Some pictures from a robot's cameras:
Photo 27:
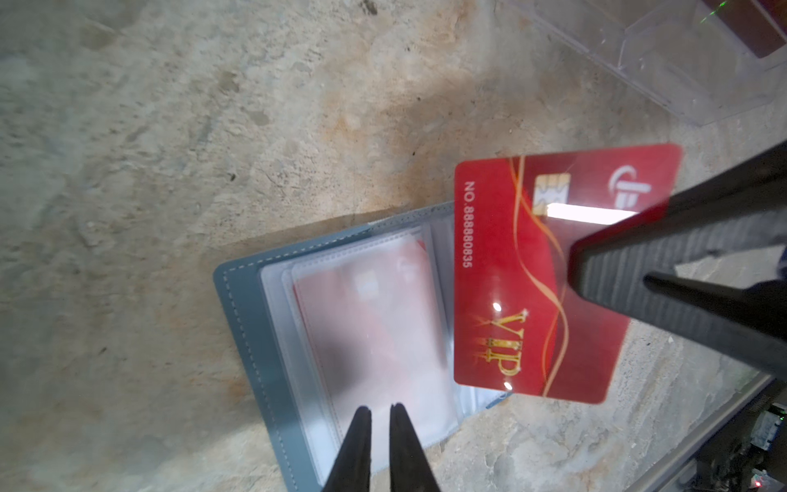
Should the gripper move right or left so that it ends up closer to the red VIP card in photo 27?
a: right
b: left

a: right

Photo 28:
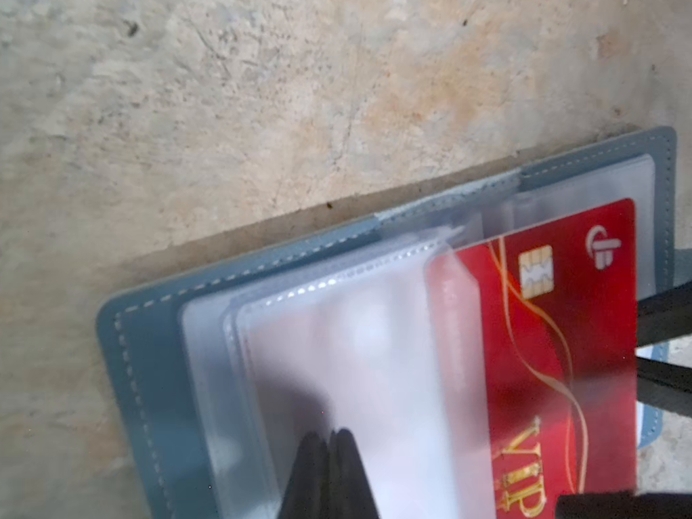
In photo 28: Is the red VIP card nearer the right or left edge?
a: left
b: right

b: right

